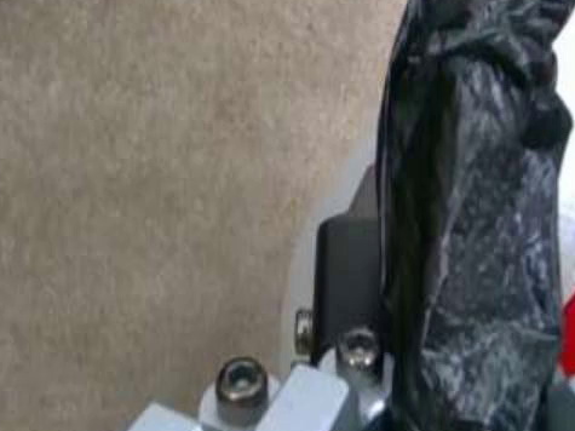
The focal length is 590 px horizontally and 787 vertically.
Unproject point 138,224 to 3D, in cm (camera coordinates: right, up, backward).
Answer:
(-10.6, -0.5, -44.0)

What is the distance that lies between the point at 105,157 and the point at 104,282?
70 millimetres

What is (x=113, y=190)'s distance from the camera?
0.440 m

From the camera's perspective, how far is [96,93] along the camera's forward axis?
1.490 ft

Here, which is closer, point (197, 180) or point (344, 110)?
point (197, 180)

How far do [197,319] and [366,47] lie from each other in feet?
0.840

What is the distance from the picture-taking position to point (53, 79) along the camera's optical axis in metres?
0.446

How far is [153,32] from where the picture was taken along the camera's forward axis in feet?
1.591

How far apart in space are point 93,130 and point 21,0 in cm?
9.0

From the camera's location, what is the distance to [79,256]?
0.420 m

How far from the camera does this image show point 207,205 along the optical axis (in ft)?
1.519

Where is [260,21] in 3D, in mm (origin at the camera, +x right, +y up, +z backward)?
(-22, 128, -525)

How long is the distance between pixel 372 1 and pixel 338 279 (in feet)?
1.633

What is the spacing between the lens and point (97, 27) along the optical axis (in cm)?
46.9

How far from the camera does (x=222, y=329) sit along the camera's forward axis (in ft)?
1.451
